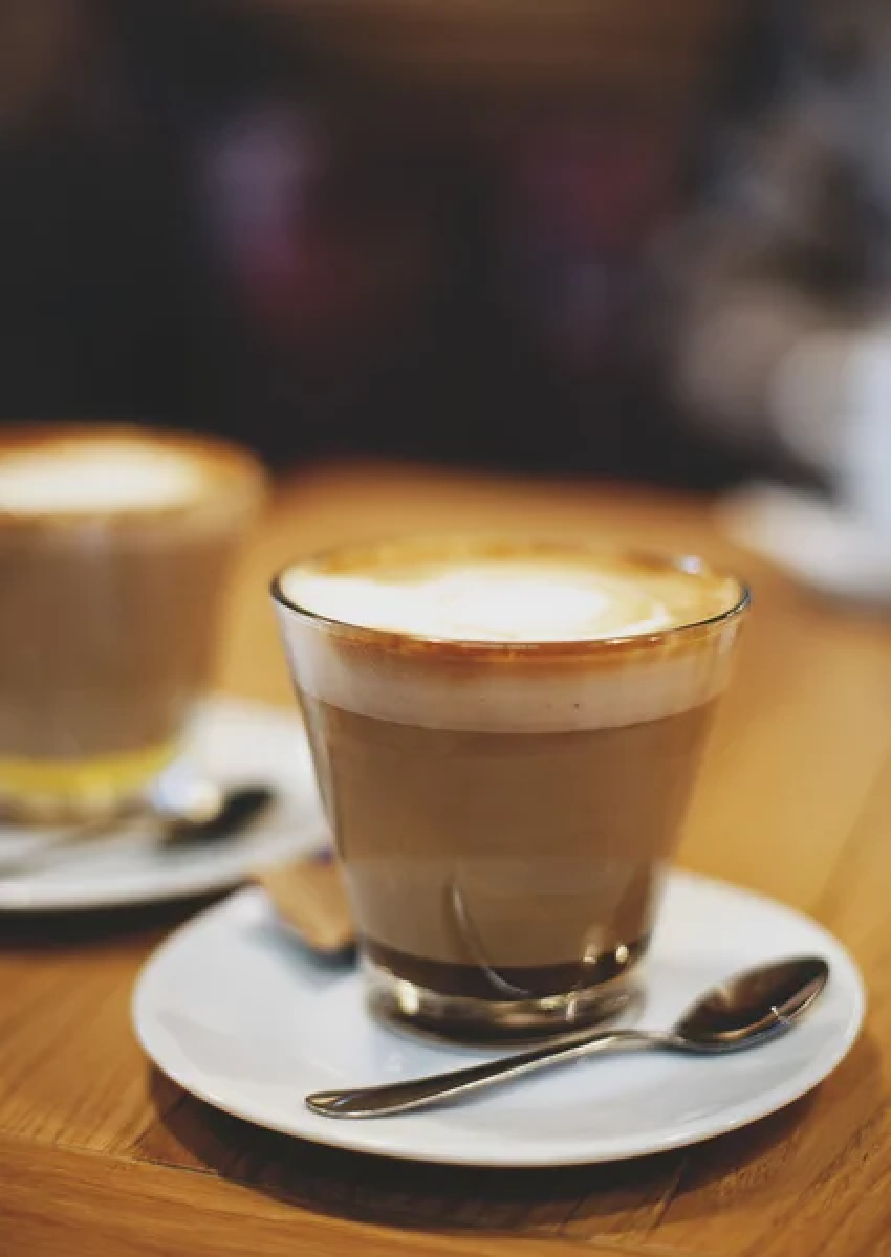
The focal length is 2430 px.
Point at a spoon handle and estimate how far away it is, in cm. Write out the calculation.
Location: (474, 1077)
Edges: (315, 1111), (667, 1035)
Size in pixels = √((667 - 315)² + (1111 - 1035)²) = 360 px
Real size ≈ 6.4 cm
Distance = focal length × real size / size in pixels = 2430 × 6.4 / 360 = 43.2 cm
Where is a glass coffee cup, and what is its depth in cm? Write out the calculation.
Location: (504, 763)
Edges: (504, 1035), (508, 541)
Size in pixels = √((508 - 504)² + (1035 - 541)²) = 494 px
Real size ≈ 9.5 cm
Distance = focal length × real size / size in pixels = 2430 × 9.5 / 494 = 46.7 cm
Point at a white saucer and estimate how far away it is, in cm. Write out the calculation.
Location: (567, 1113)
Edges: (139, 1038), (850, 1044)
Size in pixels = √((850 - 139)² + (1044 - 1038)²) = 711 px
Real size ≈ 13.2 cm
Distance = focal length × real size / size in pixels = 2430 × 13.2 / 711 = 45.1 cm
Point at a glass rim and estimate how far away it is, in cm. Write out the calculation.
Location: (516, 646)
Edges: (273, 600), (751, 600)
Size in pixels = 751 - 273 = 478 px
Real size ≈ 8.8 cm
Distance = focal length × real size / size in pixels = 2430 × 8.8 / 478 = 44.7 cm
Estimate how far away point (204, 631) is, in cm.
61.3
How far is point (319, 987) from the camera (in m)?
0.485
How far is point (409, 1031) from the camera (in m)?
0.466
